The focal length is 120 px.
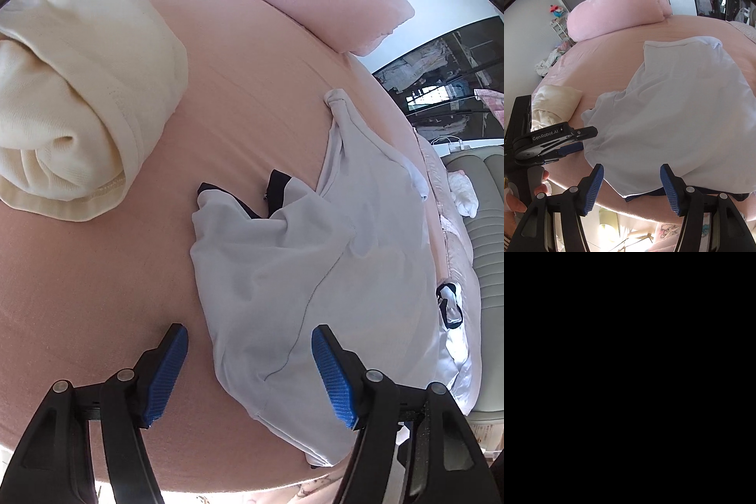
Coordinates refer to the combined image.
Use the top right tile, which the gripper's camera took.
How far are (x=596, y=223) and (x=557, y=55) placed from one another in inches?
84.93

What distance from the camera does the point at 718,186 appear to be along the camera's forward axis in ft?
0.38

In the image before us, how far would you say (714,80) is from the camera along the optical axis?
0.598 ft

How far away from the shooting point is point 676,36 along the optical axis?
39.4cm

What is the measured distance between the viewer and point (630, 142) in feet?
0.62

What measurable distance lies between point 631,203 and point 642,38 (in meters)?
0.62

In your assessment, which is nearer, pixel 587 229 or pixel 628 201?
pixel 628 201

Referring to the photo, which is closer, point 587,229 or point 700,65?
point 700,65

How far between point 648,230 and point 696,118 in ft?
2.02

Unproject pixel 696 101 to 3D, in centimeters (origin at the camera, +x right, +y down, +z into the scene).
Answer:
(10.9, -4.2, 17.3)

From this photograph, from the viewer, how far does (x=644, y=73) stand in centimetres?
28.6

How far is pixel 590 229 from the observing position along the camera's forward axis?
0.53 m

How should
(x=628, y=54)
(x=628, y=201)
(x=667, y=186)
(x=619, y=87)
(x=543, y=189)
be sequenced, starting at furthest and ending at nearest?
1. (x=628, y=54)
2. (x=619, y=87)
3. (x=628, y=201)
4. (x=543, y=189)
5. (x=667, y=186)

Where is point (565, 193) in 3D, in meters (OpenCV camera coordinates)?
(-0.046, 0.047, 0.066)

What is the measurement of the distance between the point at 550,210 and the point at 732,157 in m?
0.21

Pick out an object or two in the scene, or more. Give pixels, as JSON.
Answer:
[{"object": "pink pillow", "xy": [617, 19]}]

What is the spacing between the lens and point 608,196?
0.18 meters

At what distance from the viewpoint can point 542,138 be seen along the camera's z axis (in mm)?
118
